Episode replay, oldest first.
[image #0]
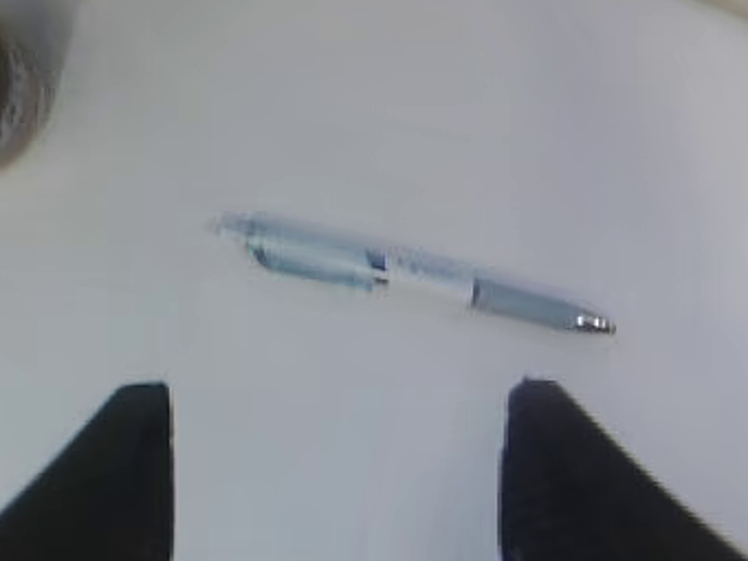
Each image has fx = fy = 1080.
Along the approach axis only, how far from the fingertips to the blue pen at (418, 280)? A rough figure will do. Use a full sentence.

Projected onto the approach axis, the distance from the fingertips to the blue pen at (418, 280) comes to 25 cm.

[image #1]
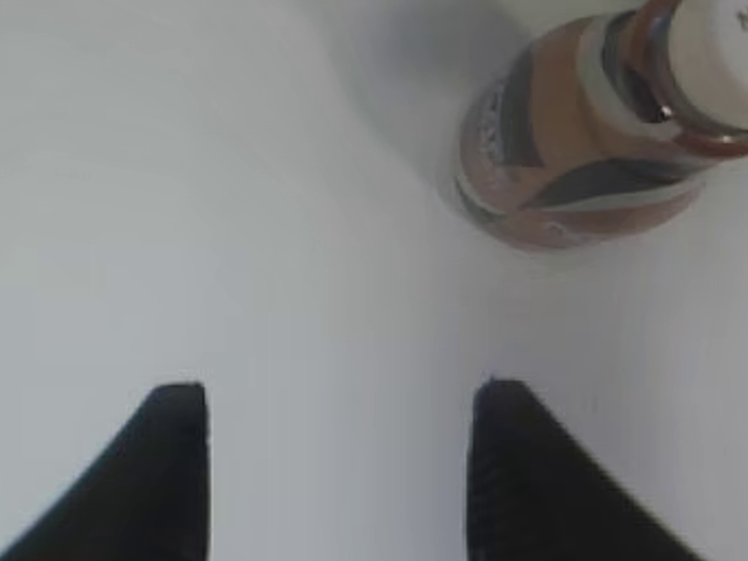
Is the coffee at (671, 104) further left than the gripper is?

no

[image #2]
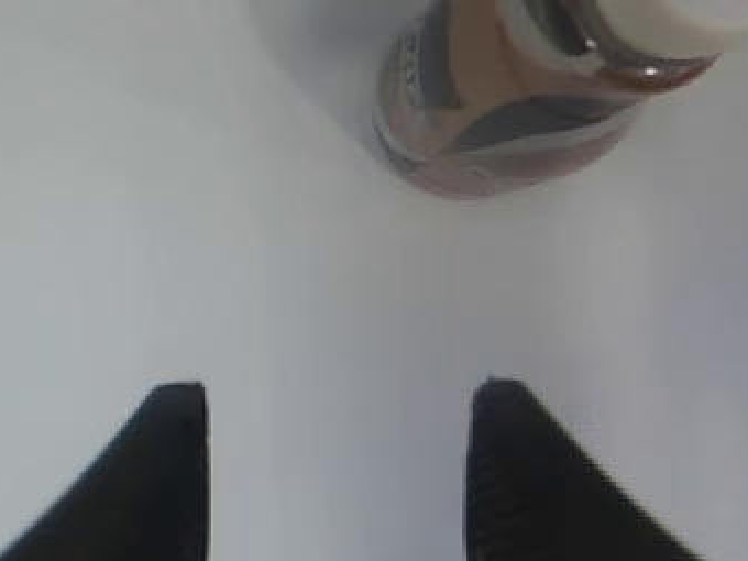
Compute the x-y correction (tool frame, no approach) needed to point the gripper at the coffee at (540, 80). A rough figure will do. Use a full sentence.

Centering the claw on the coffee at (540, 80) means moving it 4 cm to the right and 1 cm up.

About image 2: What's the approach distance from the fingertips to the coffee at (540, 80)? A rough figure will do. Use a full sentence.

Counting only the direction the gripper points, the coffee at (540, 80) is ahead of the jaw tips by 12 cm.

